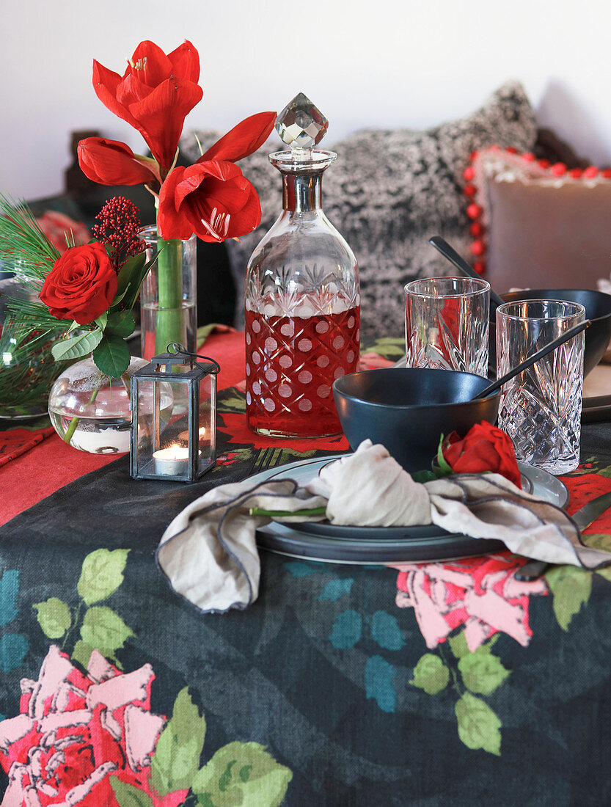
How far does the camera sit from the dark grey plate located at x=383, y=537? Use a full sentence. In camera coordinates, the dark grey plate located at x=383, y=537 has a depth of 35.7 in.
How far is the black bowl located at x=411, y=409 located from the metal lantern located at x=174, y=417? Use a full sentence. From the black bowl located at x=411, y=409 to the metal lantern located at x=174, y=417 it is 8.9 in.
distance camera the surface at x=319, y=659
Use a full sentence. Along the camera's viewing axis, the surface at x=319, y=659 is 35.2 in out.
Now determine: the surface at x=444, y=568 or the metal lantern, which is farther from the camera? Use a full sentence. Of the surface at x=444, y=568 and the metal lantern, the more remote from the camera is the metal lantern.
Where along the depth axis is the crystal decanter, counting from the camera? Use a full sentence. Measured from the camera, the crystal decanter is 45.7 in away.
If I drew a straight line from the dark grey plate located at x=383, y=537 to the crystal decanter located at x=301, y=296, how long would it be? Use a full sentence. From the dark grey plate located at x=383, y=537 to the crystal decanter located at x=301, y=296 it is 12.9 in.
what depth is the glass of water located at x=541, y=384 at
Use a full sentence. The distance from the camera to the glass of water located at x=541, y=384 is 42.2 in.
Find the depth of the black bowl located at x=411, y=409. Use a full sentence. The black bowl located at x=411, y=409 lies at roughly 37.5 in from the camera.
